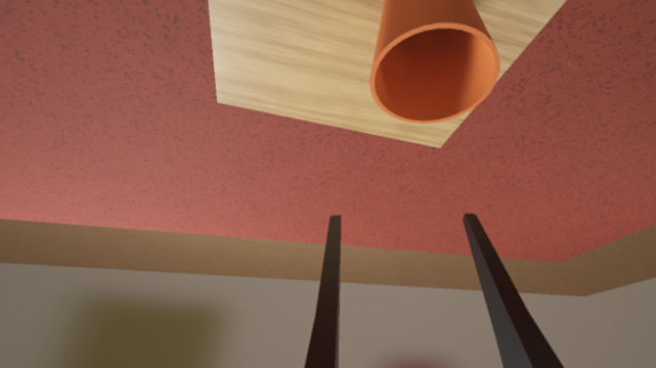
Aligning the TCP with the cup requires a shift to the right.
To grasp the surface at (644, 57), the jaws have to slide right.
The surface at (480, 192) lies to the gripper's right.
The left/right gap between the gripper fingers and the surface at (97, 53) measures 24.7 centimeters left.
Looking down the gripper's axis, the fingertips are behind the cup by 16.8 centimeters.
